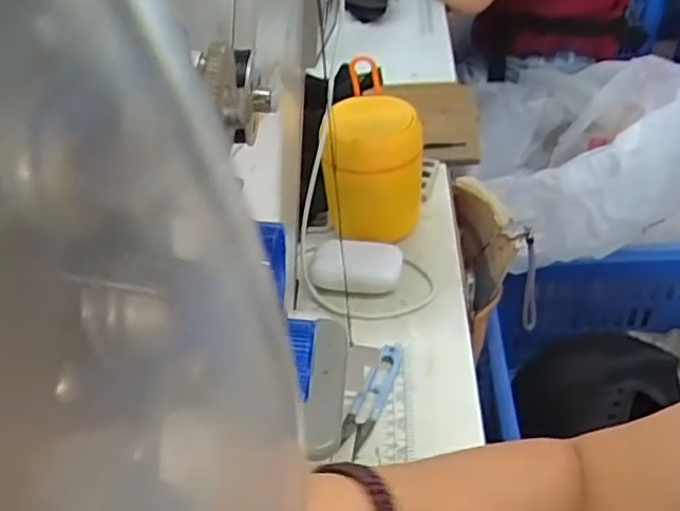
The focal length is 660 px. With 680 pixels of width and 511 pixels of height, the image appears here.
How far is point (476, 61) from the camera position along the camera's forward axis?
1219mm

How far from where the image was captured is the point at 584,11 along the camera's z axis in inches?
44.26

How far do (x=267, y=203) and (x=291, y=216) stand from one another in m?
0.037

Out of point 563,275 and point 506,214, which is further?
point 563,275

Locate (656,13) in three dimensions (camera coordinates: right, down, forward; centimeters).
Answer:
(79.4, -60.8, 166.1)

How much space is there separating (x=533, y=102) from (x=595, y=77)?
102mm

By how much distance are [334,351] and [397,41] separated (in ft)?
2.576

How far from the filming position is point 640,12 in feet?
5.242

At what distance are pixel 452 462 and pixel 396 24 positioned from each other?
852 mm

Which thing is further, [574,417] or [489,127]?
[489,127]

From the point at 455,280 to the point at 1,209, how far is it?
37.7cm

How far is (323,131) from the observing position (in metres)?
0.601

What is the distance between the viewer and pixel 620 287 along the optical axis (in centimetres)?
88.8

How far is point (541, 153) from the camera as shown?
1.152 m

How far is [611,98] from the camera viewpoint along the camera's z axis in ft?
3.185

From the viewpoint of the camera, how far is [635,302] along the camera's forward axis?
0.902 metres

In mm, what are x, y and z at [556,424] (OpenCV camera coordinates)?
(218, 171, 666)

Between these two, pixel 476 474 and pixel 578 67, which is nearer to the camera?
pixel 476 474

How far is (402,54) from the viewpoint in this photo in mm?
1135

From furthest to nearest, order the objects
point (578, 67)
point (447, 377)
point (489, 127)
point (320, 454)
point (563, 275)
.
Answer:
1. point (578, 67)
2. point (489, 127)
3. point (563, 275)
4. point (447, 377)
5. point (320, 454)

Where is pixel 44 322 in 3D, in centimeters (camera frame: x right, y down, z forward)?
(-23.2, 5.3, 52.1)

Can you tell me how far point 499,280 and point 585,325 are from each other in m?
0.339

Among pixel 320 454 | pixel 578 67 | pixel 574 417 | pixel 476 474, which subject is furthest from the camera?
pixel 578 67
